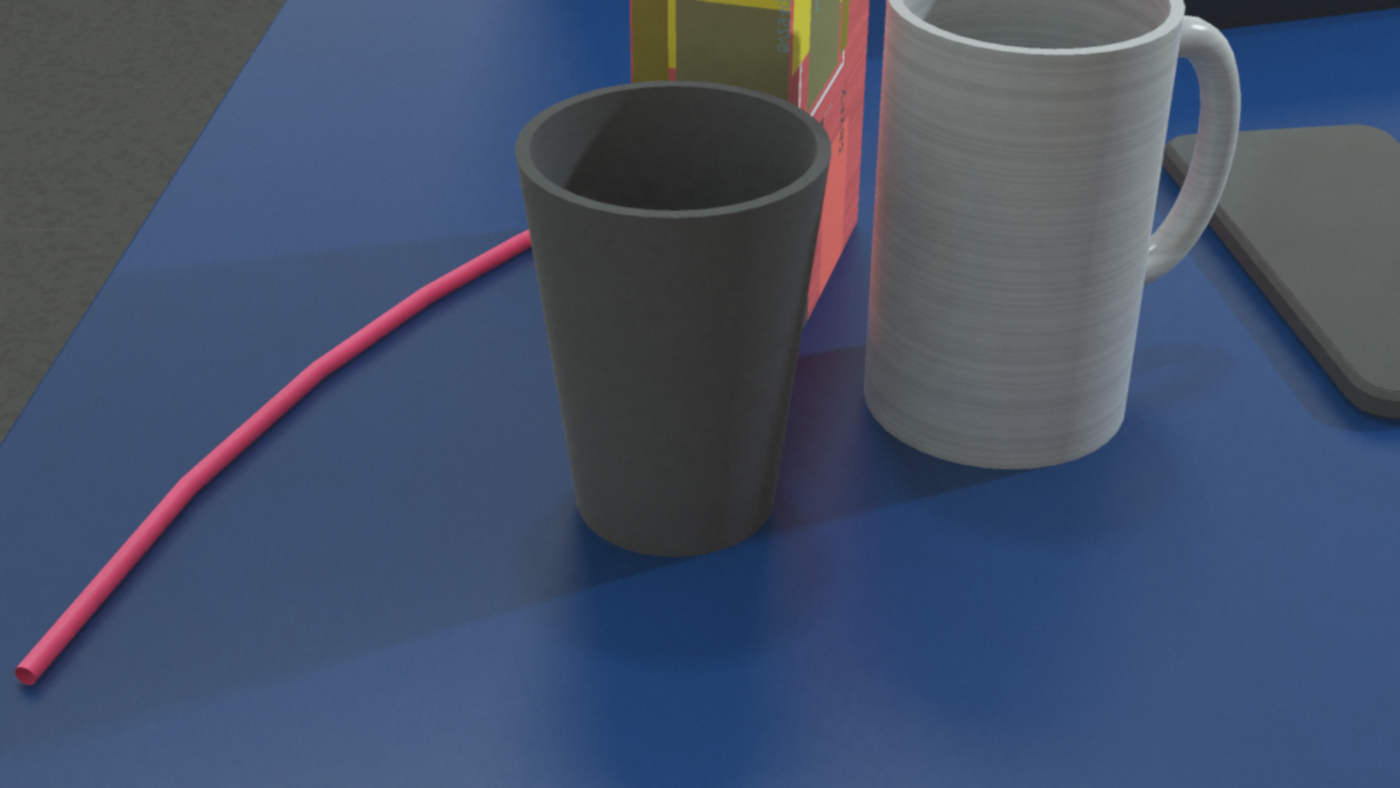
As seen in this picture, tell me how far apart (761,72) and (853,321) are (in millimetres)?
95

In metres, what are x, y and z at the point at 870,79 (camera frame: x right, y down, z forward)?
(0.060, -0.110, 0.665)

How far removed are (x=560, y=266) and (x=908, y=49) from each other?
96mm

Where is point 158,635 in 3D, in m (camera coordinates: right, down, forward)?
(-0.118, 0.052, 0.412)

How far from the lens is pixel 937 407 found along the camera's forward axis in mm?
463

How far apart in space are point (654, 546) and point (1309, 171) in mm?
271

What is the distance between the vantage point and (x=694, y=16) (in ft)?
1.485

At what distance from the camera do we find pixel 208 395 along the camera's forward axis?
1.616 feet

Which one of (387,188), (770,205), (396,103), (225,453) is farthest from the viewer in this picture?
(396,103)

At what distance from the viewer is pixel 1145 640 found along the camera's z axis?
0.411 metres

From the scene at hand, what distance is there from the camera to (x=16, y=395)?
1612 millimetres

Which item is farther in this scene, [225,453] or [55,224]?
[55,224]

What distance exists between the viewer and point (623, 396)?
40.9 centimetres

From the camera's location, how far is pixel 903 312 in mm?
458

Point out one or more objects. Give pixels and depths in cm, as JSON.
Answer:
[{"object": "phone", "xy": [1320, 244], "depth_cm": 54.6}, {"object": "mug", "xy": [1029, 215], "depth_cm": 42.8}]

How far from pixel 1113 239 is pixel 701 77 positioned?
0.348 feet

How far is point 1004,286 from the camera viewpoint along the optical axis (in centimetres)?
43.8

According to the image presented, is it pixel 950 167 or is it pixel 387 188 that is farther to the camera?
pixel 387 188
